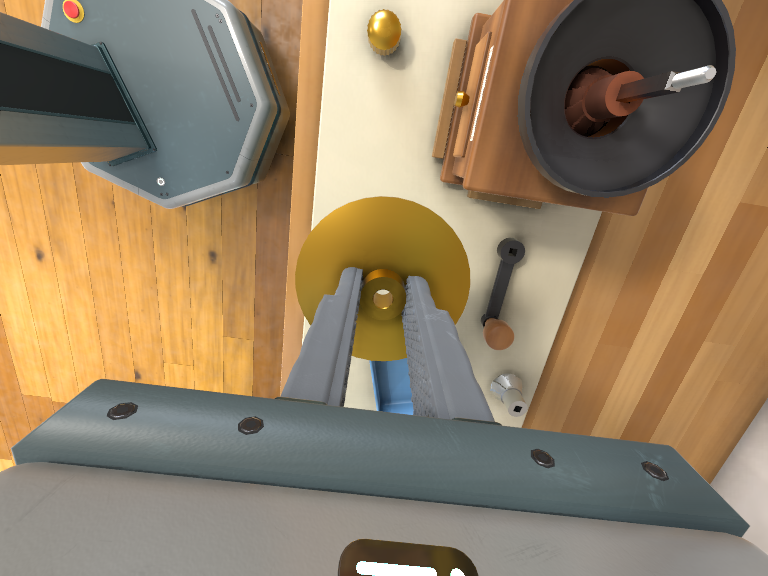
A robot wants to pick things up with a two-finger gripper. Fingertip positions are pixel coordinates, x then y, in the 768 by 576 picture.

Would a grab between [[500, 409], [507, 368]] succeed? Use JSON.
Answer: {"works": true}

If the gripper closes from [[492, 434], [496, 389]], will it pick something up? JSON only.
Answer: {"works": false, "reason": "finger_hits_object"}

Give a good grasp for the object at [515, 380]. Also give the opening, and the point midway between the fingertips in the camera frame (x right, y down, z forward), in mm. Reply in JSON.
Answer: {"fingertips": [[505, 412], [509, 365]], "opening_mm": 66, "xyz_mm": [143, 117, 407]}

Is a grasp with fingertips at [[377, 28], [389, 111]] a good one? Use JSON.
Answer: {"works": false, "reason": "finger_hits_object"}

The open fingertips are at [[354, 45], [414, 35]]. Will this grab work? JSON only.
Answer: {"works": true}

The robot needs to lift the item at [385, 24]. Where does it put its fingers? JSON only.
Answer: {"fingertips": [[354, 34], [412, 36]]}

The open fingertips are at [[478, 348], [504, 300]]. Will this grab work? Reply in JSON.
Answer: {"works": true}

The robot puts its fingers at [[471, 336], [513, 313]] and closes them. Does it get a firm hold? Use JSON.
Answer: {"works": true}

